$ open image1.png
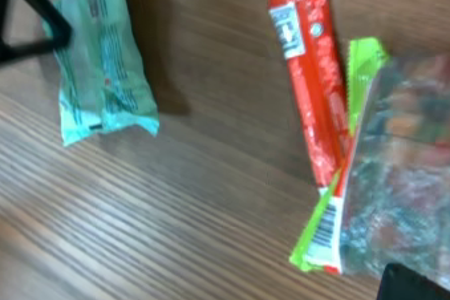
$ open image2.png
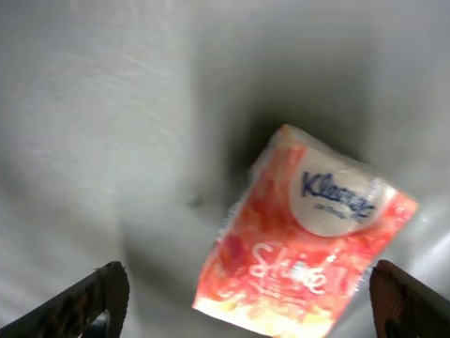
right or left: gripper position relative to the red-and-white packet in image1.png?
left

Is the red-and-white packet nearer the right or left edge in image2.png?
right

